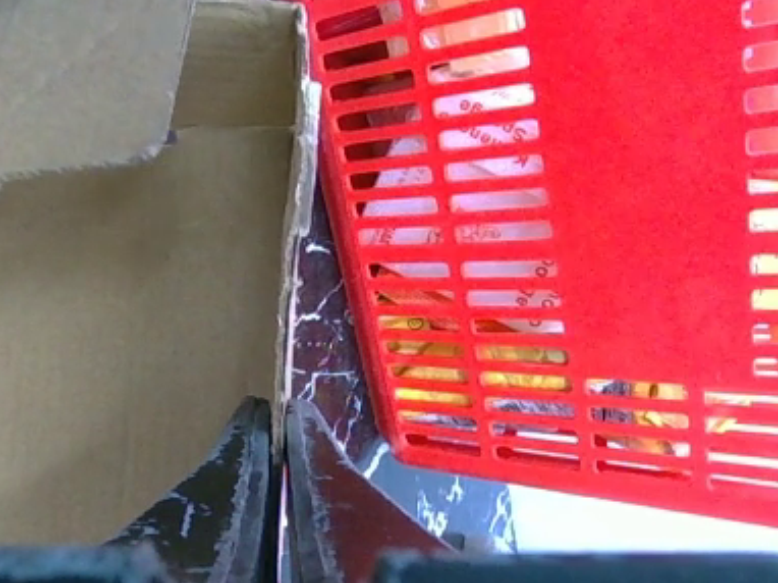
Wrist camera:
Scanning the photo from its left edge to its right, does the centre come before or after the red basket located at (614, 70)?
Before
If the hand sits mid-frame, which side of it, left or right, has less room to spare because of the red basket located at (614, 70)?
Right
